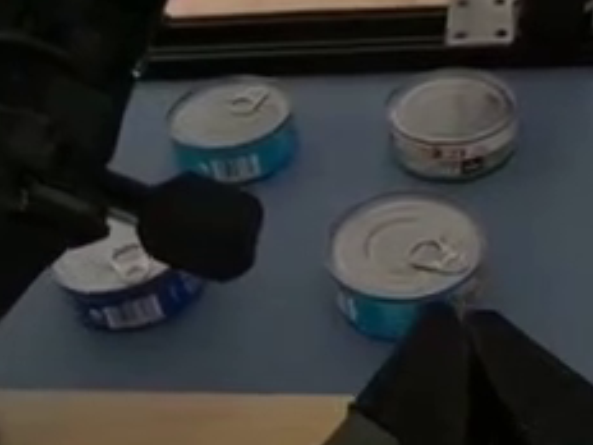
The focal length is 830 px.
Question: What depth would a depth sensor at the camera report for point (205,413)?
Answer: 35.9 cm

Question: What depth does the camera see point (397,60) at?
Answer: 62.2 cm

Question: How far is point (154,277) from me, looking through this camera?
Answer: 45.0 cm

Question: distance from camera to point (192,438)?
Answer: 35.0 cm

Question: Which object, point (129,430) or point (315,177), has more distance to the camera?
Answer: point (315,177)

